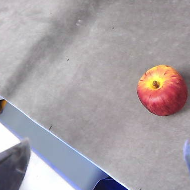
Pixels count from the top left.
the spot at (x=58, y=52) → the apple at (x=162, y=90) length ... 31.2 centimeters
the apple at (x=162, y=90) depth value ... 30.4 centimeters
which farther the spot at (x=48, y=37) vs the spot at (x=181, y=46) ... The spot at (x=48, y=37)
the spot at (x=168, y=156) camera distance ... 32.6 centimeters
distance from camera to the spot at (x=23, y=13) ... 69.0 centimeters
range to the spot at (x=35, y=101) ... 51.1 centimeters
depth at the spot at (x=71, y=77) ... 48.7 centimeters
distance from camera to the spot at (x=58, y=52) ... 54.2 centimeters
